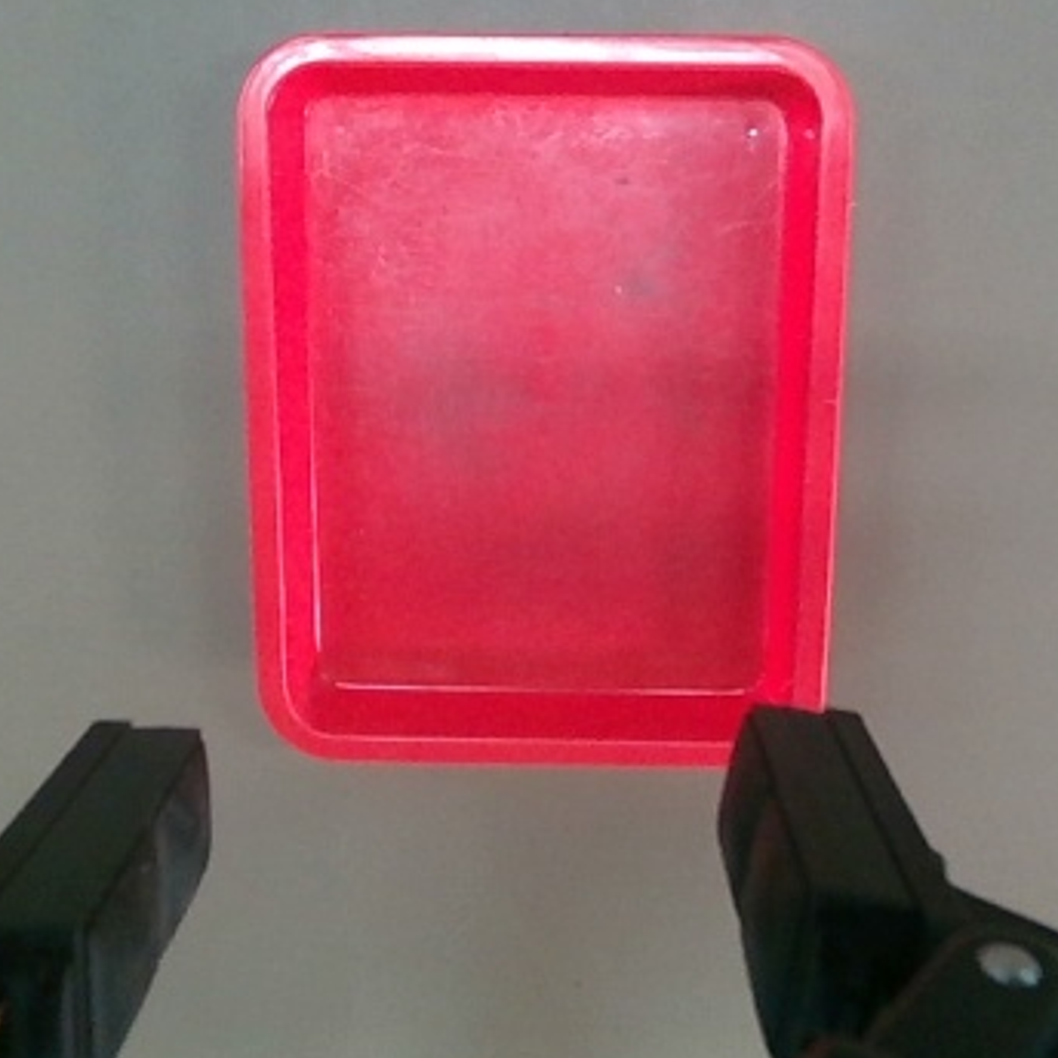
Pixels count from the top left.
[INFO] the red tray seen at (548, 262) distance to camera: 546 millimetres
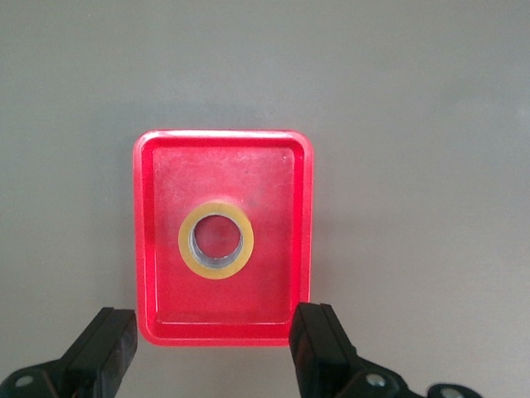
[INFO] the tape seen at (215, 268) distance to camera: 520 millimetres
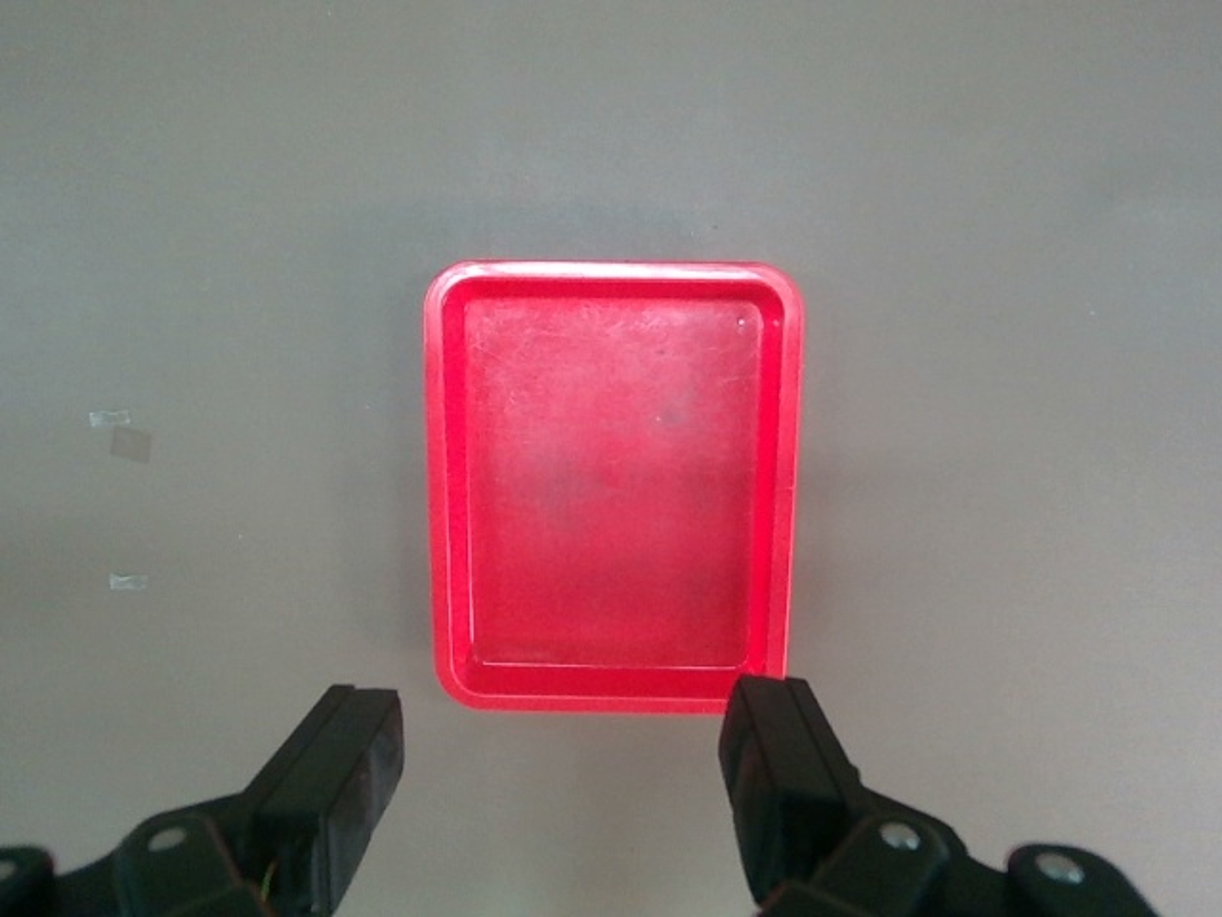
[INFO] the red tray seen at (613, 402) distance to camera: 549 millimetres
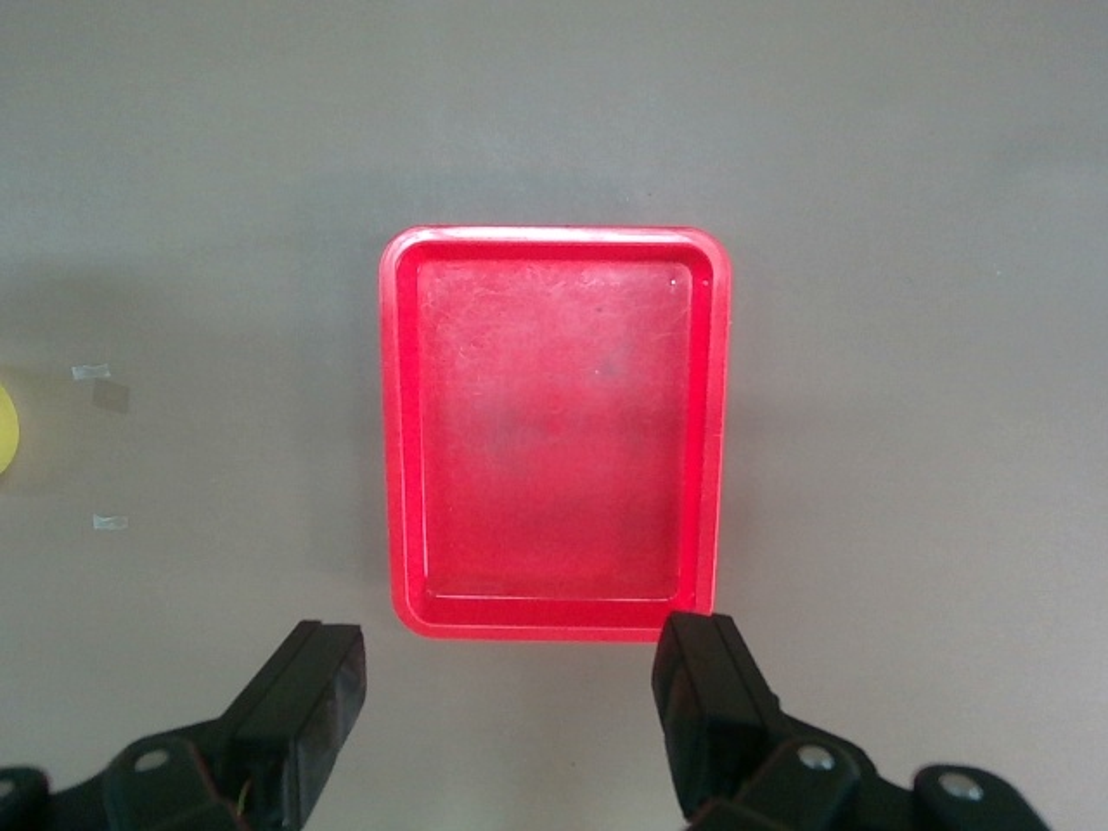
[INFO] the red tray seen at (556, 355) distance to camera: 539 millimetres
